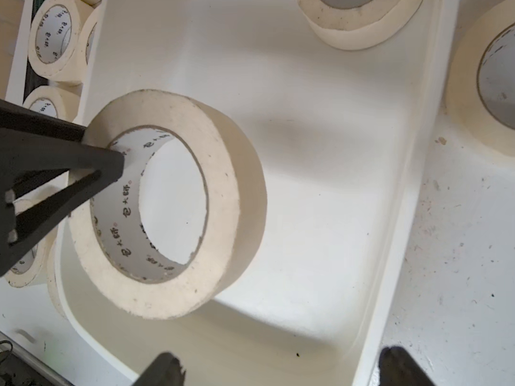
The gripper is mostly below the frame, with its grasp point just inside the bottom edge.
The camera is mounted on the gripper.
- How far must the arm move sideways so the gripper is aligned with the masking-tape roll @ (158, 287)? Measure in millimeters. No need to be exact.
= left 70
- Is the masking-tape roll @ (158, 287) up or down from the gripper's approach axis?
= down
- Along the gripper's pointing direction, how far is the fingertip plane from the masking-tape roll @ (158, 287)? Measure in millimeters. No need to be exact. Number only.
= 77
